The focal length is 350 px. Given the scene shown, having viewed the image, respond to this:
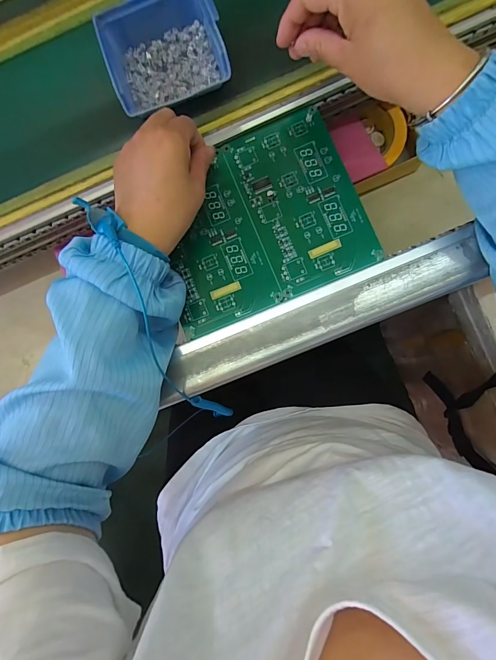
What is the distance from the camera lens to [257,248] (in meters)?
0.348

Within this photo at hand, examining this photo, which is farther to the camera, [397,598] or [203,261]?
[203,261]

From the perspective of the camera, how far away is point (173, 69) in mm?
357

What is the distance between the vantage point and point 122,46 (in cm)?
35.3

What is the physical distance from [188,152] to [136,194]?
57mm

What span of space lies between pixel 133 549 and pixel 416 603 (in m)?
0.444

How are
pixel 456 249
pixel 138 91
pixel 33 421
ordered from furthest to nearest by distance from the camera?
pixel 138 91 → pixel 456 249 → pixel 33 421

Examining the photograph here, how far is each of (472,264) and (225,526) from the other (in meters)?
0.312

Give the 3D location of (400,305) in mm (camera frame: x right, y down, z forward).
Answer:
(139, -23, 322)

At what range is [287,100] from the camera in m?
0.357

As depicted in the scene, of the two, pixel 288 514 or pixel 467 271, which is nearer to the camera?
pixel 288 514

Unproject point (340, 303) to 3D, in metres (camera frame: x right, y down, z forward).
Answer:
(0.085, -0.024, 0.324)

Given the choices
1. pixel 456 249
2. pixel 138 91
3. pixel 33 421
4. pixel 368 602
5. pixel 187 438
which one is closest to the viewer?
pixel 368 602

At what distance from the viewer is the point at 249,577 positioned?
24.2 cm

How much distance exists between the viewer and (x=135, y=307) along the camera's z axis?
10.92 inches

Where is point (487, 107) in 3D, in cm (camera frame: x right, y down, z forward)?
(16.6, -15.4, 24.5)

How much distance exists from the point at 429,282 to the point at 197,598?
308mm

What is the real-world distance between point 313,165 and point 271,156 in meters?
0.043

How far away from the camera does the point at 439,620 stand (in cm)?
18.2

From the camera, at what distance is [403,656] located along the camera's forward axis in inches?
7.31

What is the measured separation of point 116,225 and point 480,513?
0.334 meters

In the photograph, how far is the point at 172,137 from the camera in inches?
11.11
